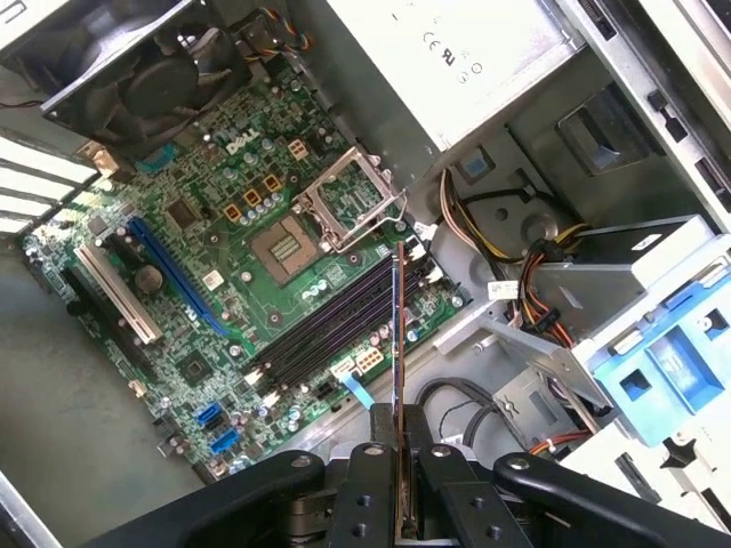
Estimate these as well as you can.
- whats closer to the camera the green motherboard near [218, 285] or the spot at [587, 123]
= spot at [587, 123]
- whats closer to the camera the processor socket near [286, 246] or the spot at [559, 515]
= spot at [559, 515]
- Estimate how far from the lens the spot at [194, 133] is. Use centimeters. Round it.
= 34
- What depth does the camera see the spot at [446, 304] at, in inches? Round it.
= 14
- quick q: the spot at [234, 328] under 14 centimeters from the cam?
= No
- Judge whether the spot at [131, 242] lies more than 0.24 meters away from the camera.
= Yes
